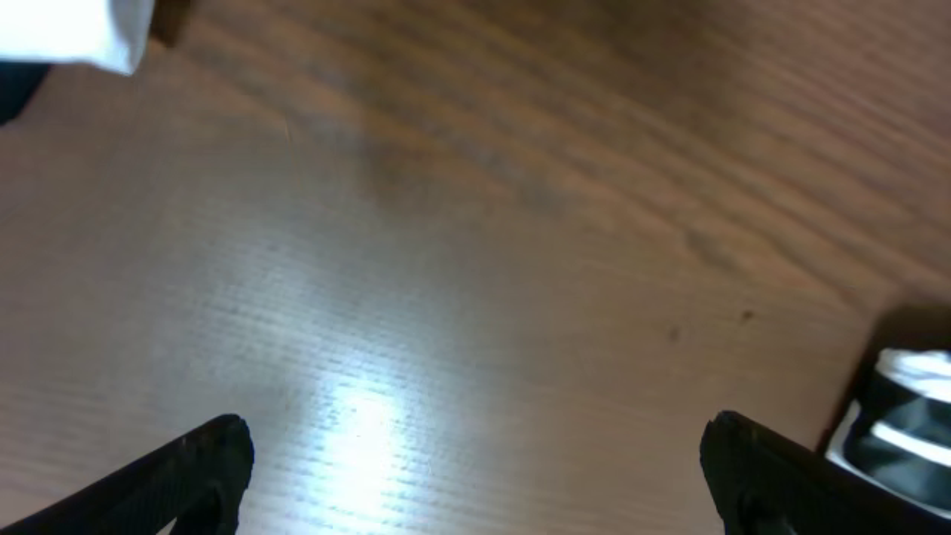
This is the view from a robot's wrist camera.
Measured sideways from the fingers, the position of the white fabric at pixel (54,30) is 12 cm to the left.
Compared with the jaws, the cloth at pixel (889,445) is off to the right.
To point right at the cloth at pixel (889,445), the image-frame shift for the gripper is down.
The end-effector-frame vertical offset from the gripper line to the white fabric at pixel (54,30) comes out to 7 cm up.
